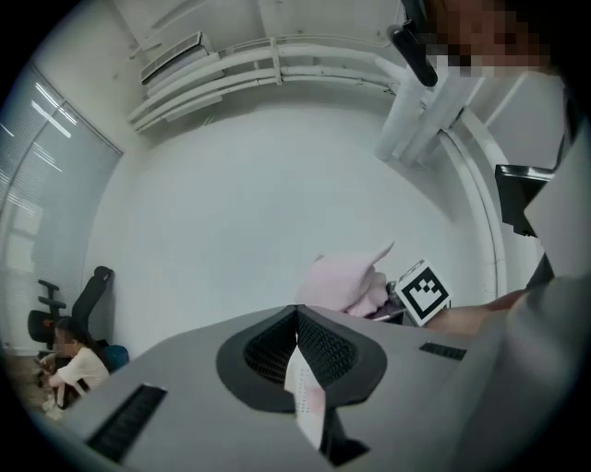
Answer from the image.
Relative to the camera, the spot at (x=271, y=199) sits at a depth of 749 millimeters.
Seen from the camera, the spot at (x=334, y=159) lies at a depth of 800 millimeters.
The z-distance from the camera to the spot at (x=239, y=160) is 862 millimeters.
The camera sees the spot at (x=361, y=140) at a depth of 845 millimeters.
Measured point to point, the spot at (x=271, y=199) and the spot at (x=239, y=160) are 427 millimeters apart.
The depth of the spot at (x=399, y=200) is 697 millimeters.
